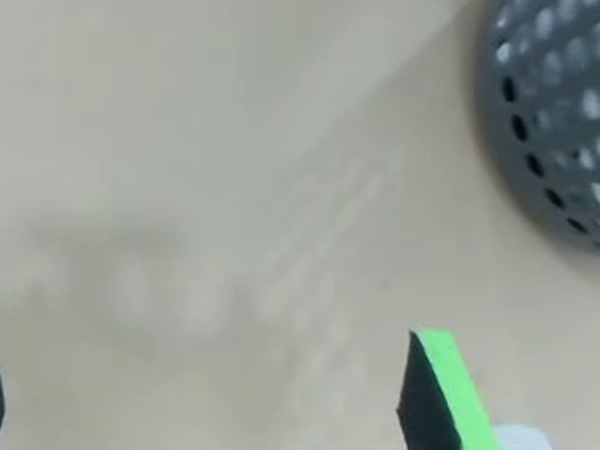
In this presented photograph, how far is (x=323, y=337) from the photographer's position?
1.153 feet

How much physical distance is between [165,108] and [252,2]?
7.2cm

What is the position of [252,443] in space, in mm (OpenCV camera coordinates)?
(-21, 106, 338)

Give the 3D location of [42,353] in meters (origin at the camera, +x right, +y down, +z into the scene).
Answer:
(-0.116, 0.061, 0.311)

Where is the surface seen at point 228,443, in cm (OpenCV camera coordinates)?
(-3.2, 10.5, 33.5)

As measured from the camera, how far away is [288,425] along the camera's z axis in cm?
34.4

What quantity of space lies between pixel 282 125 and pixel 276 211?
1.66 inches

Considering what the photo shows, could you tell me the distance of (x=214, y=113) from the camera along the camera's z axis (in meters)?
0.34

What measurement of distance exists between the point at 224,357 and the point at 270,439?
0.05 m

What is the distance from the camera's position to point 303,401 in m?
0.35

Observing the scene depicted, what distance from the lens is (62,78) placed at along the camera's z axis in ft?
1.05

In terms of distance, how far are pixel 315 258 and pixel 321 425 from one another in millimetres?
83

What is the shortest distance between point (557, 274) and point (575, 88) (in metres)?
0.15

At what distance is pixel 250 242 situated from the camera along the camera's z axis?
13.50 inches

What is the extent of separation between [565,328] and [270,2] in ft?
0.80

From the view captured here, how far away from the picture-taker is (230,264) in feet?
1.11

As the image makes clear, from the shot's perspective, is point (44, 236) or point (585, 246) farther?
point (585, 246)

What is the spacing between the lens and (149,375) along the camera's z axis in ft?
1.07

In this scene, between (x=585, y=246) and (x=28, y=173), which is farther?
(x=585, y=246)

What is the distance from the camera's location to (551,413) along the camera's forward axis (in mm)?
389
